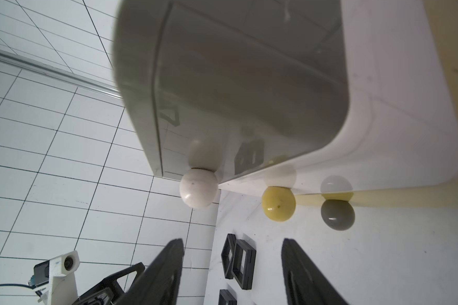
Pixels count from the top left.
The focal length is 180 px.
Which way the yellow knob at pixel x=278, y=203 moves to reach the white knob at pixel x=199, y=191, left or right in the image: left.
Moving the white knob at pixel x=199, y=191 over to the grey knob at pixel x=337, y=214 requires a horizontal shift in the frame to the right.
